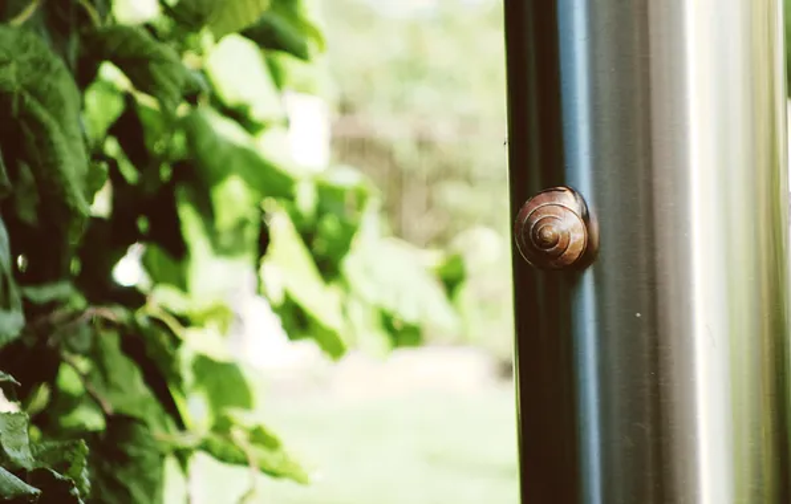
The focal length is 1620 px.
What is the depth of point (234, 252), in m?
0.598
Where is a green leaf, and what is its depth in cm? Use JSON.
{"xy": [303, 281], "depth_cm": 60.4}
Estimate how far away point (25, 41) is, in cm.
48.9
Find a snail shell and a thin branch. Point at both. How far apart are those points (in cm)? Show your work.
Snail shell: pixel (556, 230), depth ≈ 41.4 cm
Thin branch: pixel (88, 385), depth ≈ 52.7 cm
Offset across the image ≈ 15.0 cm
Depth offset = 52.7 − 41.4 = 11.3 cm
Distance = √(offset across the image² + depth offset²) = √(15.0² + 11.3²) = 18.8 cm
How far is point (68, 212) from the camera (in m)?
0.497
